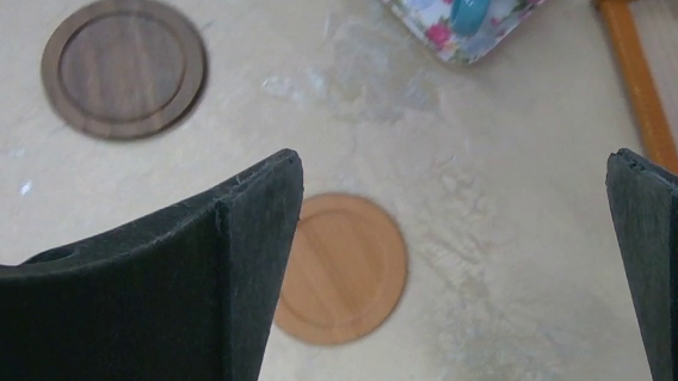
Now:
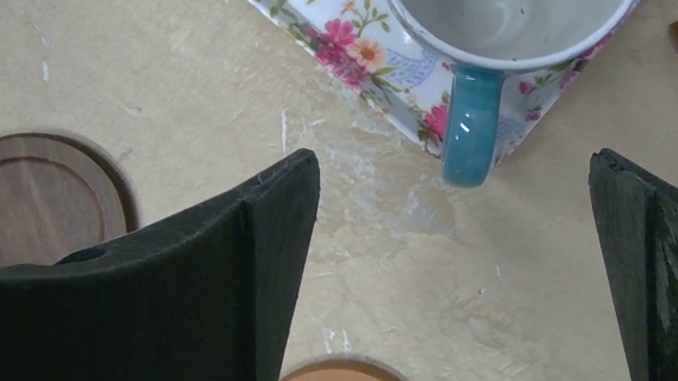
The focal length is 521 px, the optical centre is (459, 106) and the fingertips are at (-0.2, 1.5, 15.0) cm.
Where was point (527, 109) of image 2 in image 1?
[495, 33]
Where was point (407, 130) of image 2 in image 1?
[417, 30]
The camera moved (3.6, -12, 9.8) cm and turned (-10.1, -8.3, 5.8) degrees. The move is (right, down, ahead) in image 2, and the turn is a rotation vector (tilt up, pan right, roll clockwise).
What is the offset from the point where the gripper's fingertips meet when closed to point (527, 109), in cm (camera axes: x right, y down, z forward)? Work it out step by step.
Match in image 1: (495, 33)
Lens distortion: small
Without the rotation = (495, 33) rotated by (10.1, 8.3, -5.8) degrees = (562, -74)
Disparity in y = -74 - 109 = -183 px
Pixels from centre = -74 - 106 = -180 px
Depth = (focal length * move down - pixels from centre * move ahead) / disparity = (521 * (-12) - (-180) * 9.8) / (-183) = (-6252 - (-1764)) / (-183) = -4488 / (-183) = 24.5 cm
Right of the camera = (x - centre x) * depth / focal length = (527 - 459) * 24.5 / 521 = 3.2 cm
Down from the camera = (y - centre y) * depth / focal length = (109 - 106) * 24.5 / 521 = 0.1 cm
From the fingertips = (right, down, depth) - fingertips = (3.2, 0.1, 24.5) - (-0.2, 1.5, 15.0) = (3.4, -1.4, 9.5) cm
Is that point where the fingertips would close? no
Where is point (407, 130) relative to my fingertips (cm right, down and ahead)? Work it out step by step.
Match in image 1: (417, 30)
Lens distortion: small
Without the rotation = (417, 30) rotated by (10.1, 8.3, -5.8) degrees = (480, -66)
Disparity in y = -66 - 130 = -196 px
Pixels from centre = -66 - 106 = -172 px
Depth = (focal length * move down - pixels from centre * move ahead) / disparity = (521 * (-12) - (-172) * 9.8) / (-196) = (-6252 - (-1685.6)) / (-196) = -4566.4 / (-196) = 23.3 cm
Right of the camera = (x - centre x) * depth / focal length = (407 - 459) * 23.3 / 521 = -2.3 cm
Down from the camera = (y - centre y) * depth / focal length = (130 - 106) * 23.3 / 521 = 1.1 cm
From the fingertips = (right, down, depth) - fingertips = (-2.3, 1.1, 23.3) - (-0.2, 1.5, 15.0) = (-2.1, -0.4, 8.3) cm
Is that point where the fingertips would close? no
